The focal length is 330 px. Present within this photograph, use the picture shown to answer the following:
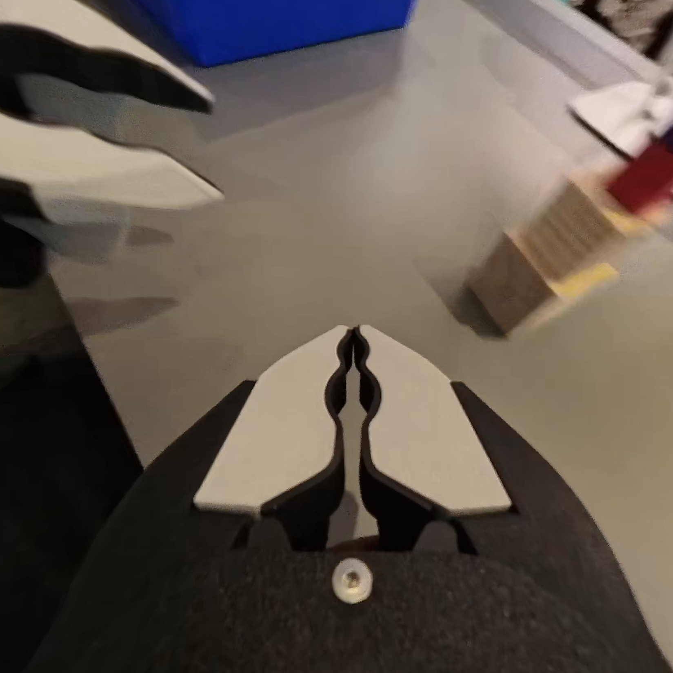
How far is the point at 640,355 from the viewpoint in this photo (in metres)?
0.225

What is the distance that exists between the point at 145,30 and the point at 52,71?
28.8 centimetres

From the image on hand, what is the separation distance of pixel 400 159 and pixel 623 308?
0.219 meters

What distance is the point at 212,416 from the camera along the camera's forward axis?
0.084m

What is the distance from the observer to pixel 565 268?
0.572 feet

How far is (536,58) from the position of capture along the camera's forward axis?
0.422m

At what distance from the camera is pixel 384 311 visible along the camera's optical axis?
0.721ft

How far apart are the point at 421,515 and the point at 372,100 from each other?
14.86 inches

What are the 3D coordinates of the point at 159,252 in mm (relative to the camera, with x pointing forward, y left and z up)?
(222, 112, 52)

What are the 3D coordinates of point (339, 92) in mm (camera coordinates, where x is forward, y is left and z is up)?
(332, -5, 233)

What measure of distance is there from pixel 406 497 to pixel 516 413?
165mm

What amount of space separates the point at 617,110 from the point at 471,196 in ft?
0.893

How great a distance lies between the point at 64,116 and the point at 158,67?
0.050 metres

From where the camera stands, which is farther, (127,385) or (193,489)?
(127,385)

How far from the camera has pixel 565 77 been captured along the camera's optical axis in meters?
0.409

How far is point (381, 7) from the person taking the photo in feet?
1.225

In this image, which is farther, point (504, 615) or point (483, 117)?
point (483, 117)

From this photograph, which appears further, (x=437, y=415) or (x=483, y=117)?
(x=483, y=117)

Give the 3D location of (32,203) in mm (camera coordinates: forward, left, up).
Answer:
(106, 89, 39)

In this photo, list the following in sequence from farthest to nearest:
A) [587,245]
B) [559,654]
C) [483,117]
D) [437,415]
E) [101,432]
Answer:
[483,117] → [101,432] → [587,245] → [437,415] → [559,654]

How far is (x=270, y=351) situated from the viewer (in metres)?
0.198

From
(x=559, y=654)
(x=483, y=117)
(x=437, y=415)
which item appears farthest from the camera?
(x=483, y=117)

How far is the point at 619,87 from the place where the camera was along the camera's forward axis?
0.404 metres
